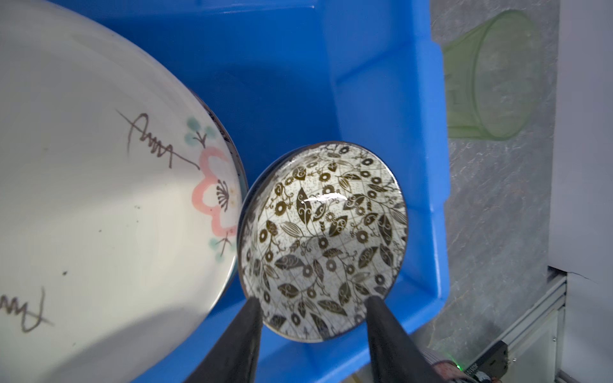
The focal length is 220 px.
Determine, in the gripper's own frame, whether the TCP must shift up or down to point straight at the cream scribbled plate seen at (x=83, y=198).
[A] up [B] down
[A]
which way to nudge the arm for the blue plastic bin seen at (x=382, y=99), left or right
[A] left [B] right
[B]
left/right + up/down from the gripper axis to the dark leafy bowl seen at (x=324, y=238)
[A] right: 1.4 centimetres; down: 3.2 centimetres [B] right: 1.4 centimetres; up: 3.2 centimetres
[A]
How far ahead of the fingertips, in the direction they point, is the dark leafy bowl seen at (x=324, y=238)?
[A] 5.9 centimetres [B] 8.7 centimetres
[B]
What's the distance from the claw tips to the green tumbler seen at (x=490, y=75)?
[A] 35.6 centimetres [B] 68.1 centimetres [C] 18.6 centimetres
[C]
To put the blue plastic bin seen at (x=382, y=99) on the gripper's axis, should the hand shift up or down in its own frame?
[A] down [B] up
[B]
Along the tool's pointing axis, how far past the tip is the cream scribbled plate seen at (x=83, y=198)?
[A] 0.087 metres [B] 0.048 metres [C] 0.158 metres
[B]
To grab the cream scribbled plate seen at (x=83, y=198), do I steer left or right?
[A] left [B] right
[A]
